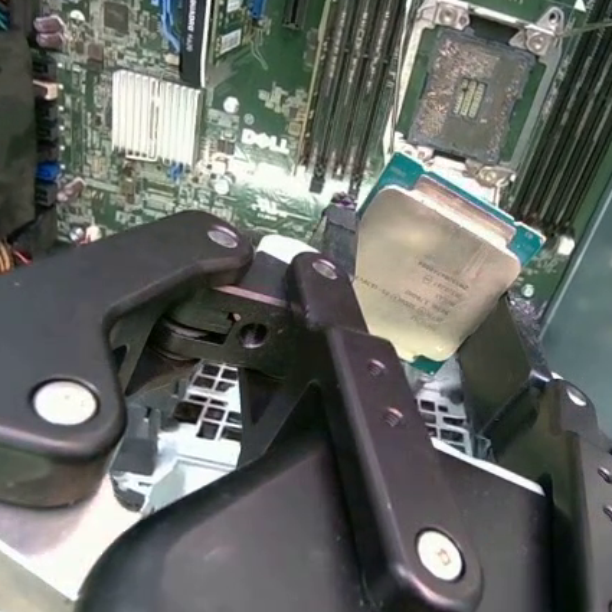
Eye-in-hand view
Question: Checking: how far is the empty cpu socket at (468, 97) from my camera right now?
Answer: 29.7 centimeters

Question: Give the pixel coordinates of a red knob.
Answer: This image doesn't seem to have a red knob in it.

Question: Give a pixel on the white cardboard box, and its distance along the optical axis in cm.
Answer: I can't see the white cardboard box here.

